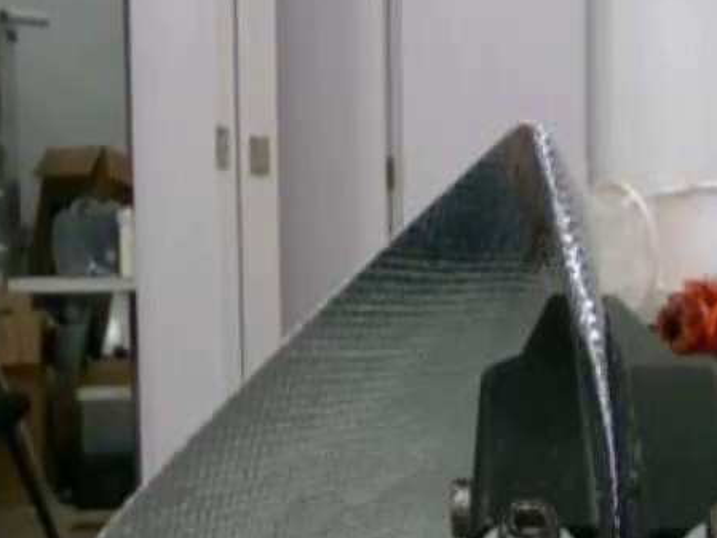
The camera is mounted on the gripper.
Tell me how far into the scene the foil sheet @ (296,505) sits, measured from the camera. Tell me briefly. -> About 0.17 metres from the camera.
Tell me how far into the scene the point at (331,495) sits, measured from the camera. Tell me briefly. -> About 0.17 metres from the camera.
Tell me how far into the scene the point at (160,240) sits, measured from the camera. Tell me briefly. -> About 1.35 metres from the camera.
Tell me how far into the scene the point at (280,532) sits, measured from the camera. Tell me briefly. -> About 0.17 metres from the camera.
